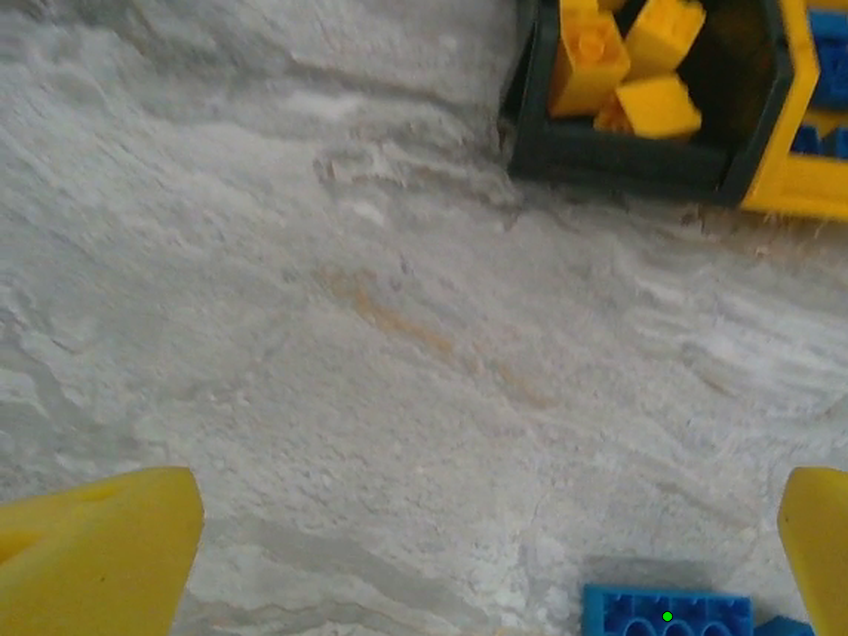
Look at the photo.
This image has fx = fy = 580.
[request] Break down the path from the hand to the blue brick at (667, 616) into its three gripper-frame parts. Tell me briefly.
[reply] I'd say 71 millimeters right, 145 millimeters down and 81 millimeters forward.
